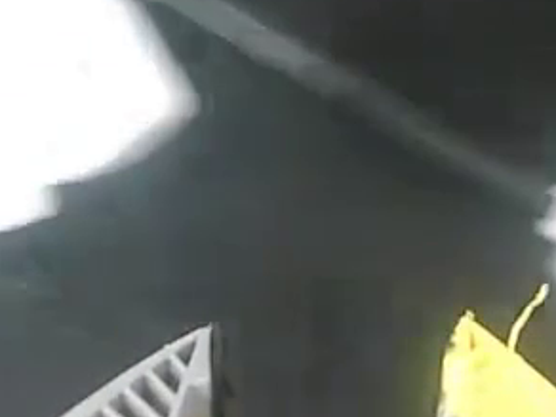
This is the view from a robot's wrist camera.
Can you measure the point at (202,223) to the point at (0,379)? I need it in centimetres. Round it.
6
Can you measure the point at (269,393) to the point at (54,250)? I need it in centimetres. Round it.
6
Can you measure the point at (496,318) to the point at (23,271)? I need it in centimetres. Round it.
11
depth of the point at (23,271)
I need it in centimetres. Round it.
19
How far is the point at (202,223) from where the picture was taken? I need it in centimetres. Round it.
19
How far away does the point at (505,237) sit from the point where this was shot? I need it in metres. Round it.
0.19
